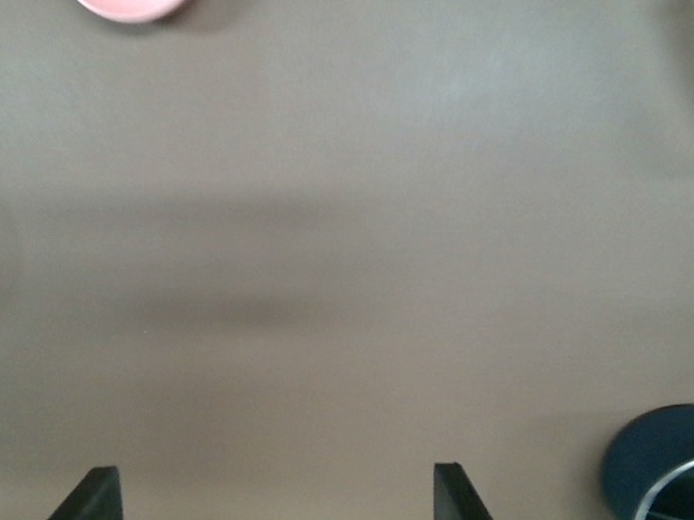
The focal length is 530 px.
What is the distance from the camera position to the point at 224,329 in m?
0.541

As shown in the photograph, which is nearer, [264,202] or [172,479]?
[264,202]

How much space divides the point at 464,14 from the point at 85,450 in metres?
0.599

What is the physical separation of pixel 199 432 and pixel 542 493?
377 millimetres

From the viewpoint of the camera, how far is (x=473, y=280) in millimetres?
518

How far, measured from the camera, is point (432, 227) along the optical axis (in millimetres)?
507

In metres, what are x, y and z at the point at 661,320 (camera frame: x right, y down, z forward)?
(0.300, 0.058, 0.520)

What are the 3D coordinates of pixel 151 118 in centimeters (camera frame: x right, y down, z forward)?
(-18.5, -13.3, 49.4)

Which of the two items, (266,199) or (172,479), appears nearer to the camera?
(266,199)

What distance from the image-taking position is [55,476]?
0.594 m

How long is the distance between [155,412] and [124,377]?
51 mm

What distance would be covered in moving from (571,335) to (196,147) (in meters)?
0.405

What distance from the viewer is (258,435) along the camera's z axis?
569 millimetres

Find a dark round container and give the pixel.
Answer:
[679, 480]

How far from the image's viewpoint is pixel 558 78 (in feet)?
1.557

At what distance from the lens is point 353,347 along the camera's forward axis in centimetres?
53.9

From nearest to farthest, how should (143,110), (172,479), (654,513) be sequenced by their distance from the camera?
(143,110) → (654,513) → (172,479)

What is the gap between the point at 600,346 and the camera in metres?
0.529
